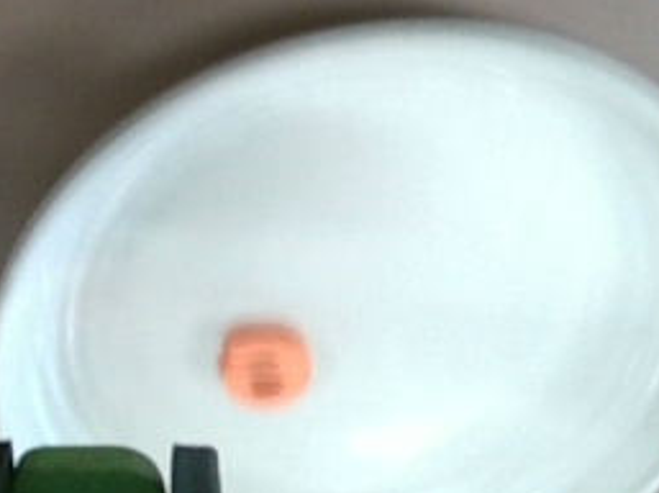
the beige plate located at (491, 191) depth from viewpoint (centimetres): 26.5
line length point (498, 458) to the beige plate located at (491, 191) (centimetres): 9.2
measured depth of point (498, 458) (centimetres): 31.5
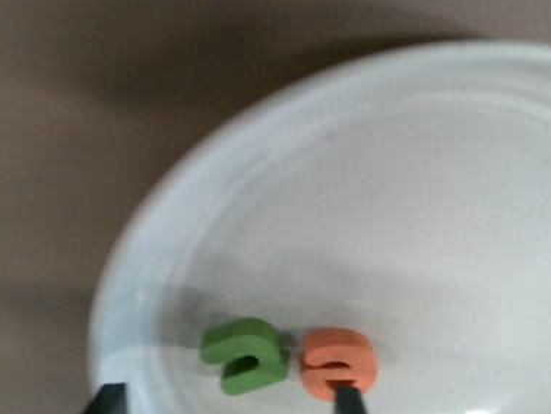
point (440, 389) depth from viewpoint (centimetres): 19.4
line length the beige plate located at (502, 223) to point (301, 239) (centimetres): 6.0
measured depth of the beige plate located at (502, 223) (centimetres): 16.8
